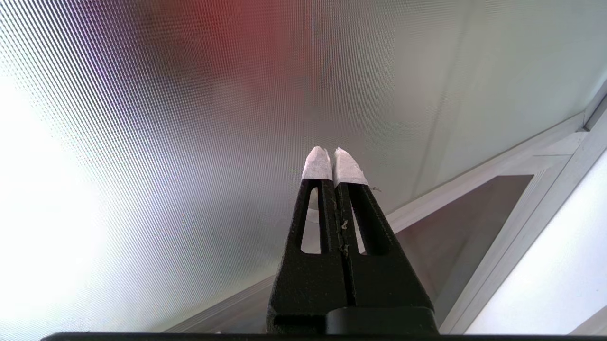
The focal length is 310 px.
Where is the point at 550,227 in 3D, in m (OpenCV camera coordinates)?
(0.393, 0.091, 0.485)

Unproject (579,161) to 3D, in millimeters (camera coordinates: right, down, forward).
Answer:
(370, -12, 408)

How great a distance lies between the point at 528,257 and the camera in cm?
53.3

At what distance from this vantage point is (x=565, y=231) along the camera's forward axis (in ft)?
1.501

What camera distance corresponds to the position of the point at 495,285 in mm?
612

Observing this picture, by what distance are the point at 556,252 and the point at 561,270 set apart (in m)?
0.027

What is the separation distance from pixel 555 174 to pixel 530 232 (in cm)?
12.8

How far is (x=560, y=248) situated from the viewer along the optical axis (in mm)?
466

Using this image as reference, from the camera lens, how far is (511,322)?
1.922ft

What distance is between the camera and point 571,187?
17.10 inches

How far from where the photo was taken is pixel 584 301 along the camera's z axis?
1.412ft

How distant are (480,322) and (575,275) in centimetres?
32.1

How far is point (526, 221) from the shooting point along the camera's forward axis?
48.4 cm
